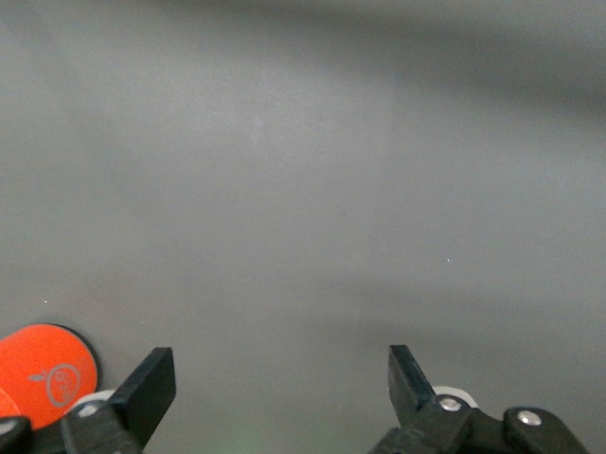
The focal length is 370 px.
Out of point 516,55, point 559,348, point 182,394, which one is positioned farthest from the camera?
point 182,394

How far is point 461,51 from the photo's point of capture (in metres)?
0.56

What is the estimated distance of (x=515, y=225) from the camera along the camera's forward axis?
597 mm

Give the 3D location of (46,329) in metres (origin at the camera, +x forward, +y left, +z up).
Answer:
(0.647, 0.461, -0.176)

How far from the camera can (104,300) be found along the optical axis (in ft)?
2.19

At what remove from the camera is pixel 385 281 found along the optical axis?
62.5 cm

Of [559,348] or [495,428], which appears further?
[559,348]

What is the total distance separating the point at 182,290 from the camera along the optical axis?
654 millimetres

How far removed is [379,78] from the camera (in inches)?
22.77

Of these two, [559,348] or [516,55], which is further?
[559,348]

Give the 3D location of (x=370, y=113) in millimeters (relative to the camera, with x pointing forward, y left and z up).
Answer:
(587, -104, 189)

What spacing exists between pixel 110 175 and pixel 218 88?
241mm

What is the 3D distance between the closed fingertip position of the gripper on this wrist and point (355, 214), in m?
0.47

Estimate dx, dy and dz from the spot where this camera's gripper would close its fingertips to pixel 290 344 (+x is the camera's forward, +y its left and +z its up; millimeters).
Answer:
(491, 18, -141)

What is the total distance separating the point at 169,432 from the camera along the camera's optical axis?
700 mm

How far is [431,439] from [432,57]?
0.60 m

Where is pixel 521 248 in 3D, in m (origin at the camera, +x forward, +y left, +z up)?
(0.601, -0.355, -0.028)

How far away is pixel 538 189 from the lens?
58.6 centimetres

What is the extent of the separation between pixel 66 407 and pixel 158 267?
0.865 ft

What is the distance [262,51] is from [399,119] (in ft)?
0.80

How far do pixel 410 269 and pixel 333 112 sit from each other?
28.9cm

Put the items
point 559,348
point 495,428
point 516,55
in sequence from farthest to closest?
point 559,348 → point 516,55 → point 495,428

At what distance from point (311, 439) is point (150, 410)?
25.32 inches

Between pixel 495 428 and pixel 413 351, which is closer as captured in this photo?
pixel 495 428

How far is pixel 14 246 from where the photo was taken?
2.174 feet

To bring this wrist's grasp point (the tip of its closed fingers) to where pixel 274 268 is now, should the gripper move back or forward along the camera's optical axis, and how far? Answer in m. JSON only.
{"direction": "forward", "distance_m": 0.471}

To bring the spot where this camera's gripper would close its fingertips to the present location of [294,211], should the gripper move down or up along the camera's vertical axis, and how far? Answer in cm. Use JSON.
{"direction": "up", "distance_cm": 9.5}
